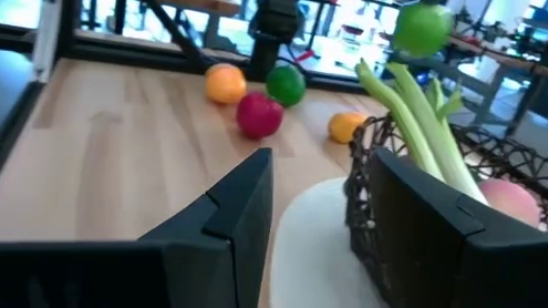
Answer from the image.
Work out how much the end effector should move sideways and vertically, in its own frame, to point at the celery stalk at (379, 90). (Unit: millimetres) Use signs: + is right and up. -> [84, -66]
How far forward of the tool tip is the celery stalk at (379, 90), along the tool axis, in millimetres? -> 289
